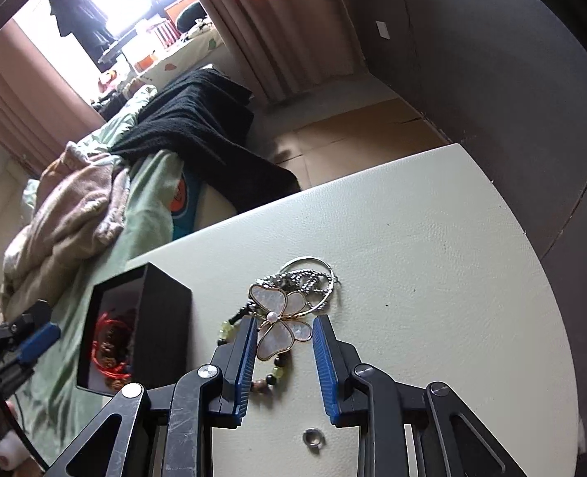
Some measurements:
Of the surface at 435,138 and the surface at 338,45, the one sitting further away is the surface at 338,45.
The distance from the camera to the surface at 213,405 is 63 millimetres.
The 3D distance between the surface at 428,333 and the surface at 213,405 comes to 129 millimetres.
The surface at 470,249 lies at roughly 147 millimetres from the camera.
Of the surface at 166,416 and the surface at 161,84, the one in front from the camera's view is the surface at 166,416.
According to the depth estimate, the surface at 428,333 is 133 millimetres from the camera.
